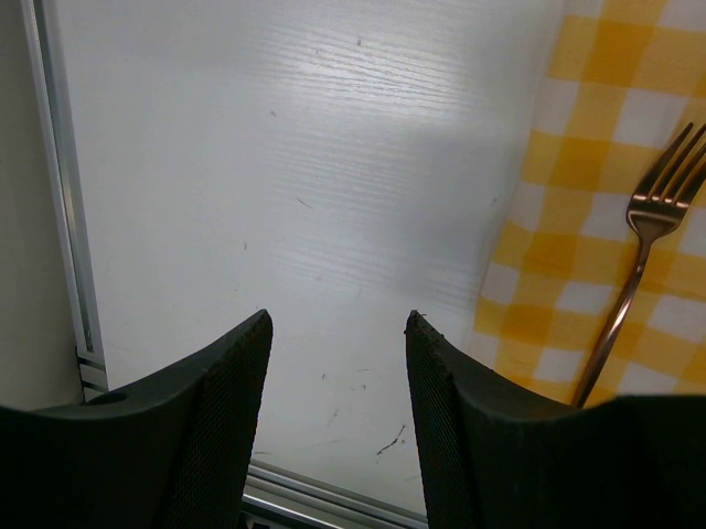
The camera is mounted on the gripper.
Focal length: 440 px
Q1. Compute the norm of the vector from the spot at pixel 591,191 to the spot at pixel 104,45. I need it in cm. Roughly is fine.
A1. 30

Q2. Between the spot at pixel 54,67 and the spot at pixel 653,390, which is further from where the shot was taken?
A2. spot at pixel 54,67

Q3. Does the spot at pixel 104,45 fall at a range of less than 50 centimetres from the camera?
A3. yes

